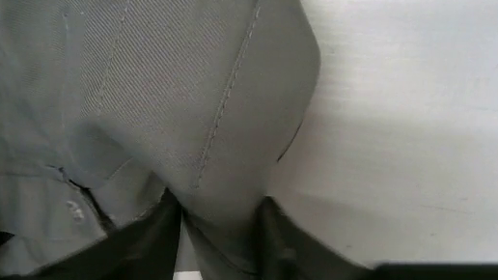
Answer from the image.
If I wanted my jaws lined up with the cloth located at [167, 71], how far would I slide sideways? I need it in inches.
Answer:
Left: 0.6 inches
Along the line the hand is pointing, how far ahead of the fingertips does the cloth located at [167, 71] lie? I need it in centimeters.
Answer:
1.5 centimeters
